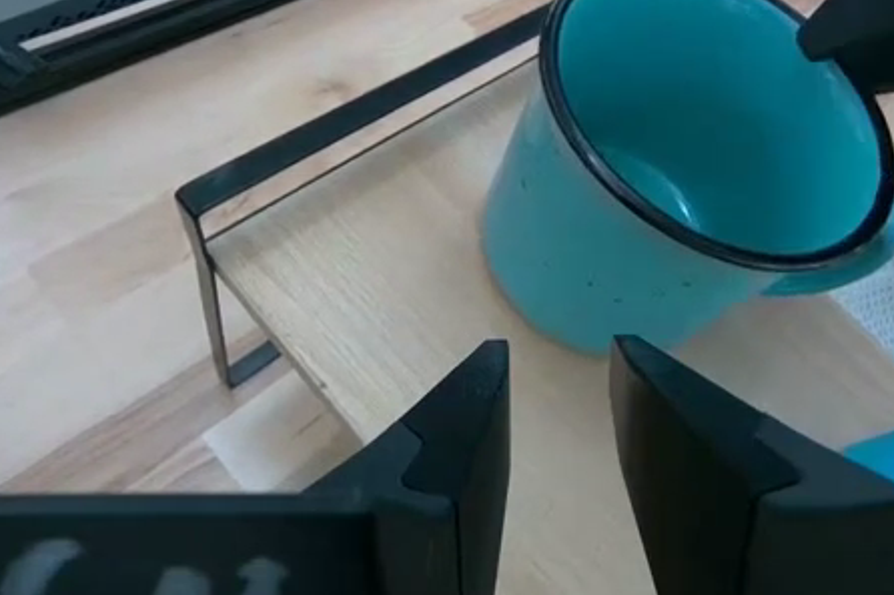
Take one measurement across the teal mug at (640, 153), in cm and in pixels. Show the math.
Real span ≈ 12.8 cm
Endpoints: (483, 212), (846, 78)
Span in the image = √((846 − 483)² + (212 − 78)²) = 387 px
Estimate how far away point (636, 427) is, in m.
0.091
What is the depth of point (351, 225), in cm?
23.7
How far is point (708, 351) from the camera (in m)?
0.258
